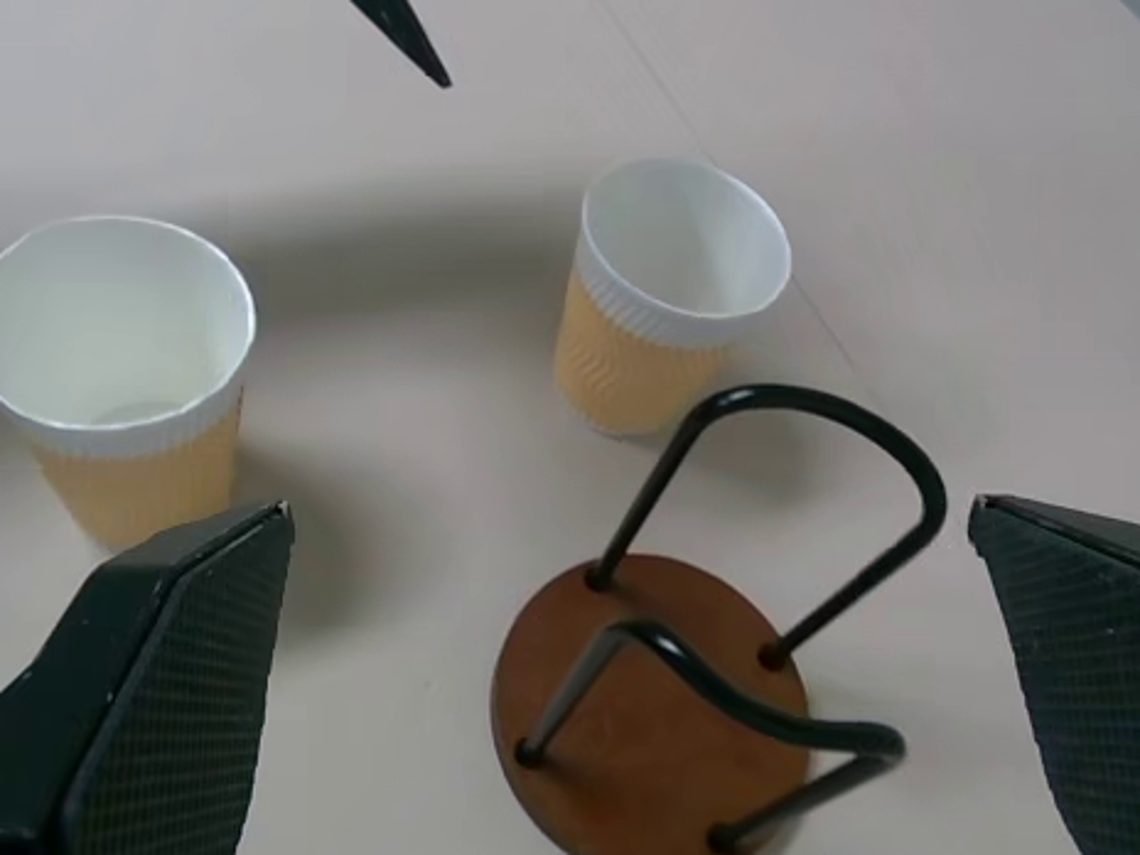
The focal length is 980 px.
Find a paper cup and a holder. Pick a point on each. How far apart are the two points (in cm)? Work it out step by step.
Paper cup: at (109, 325), depth ≈ 29.5 cm
Holder: at (659, 787), depth ≈ 30.3 cm
Offset across the image ≈ 22.1 cm
Depth offset = 30.3 - 29.5 = 0.8 cm
Straight-line distance = √(offset across the image² + depth offset²) = √(22.1² + 0.8²) = 22.1 cm
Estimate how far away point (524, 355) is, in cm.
38.9
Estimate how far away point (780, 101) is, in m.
0.516
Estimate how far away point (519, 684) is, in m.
0.311
